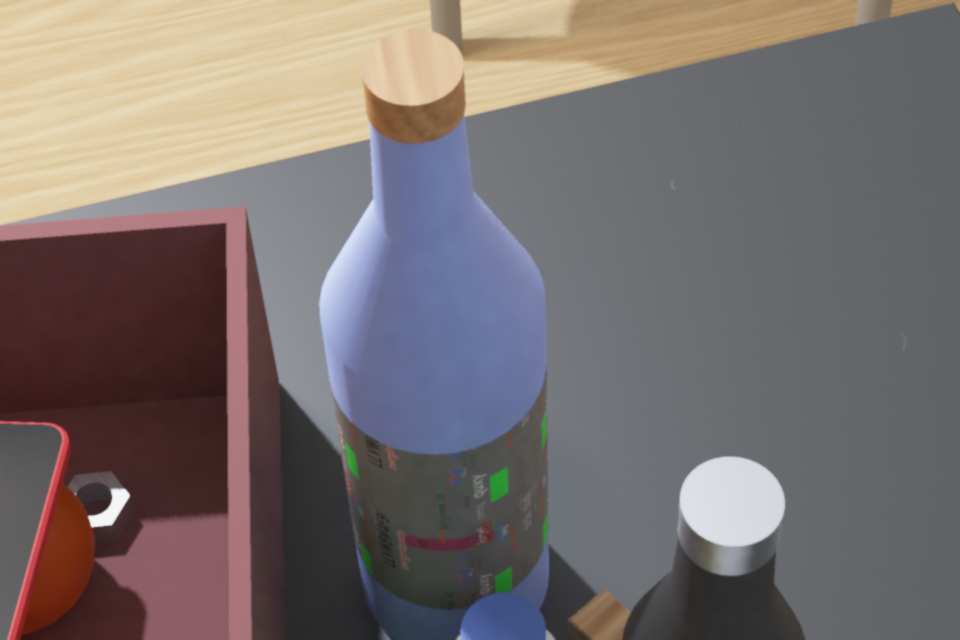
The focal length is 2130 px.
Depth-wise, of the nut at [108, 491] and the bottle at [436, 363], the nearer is the bottle.
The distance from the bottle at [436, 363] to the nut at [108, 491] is 24.4 cm.
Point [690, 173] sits 98.7 cm from the camera.
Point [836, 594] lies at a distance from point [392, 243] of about 28.6 cm.
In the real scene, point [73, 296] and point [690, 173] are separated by 29.8 cm, point to point.
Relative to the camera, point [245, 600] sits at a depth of 72.5 cm.
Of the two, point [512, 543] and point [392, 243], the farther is point [512, 543].
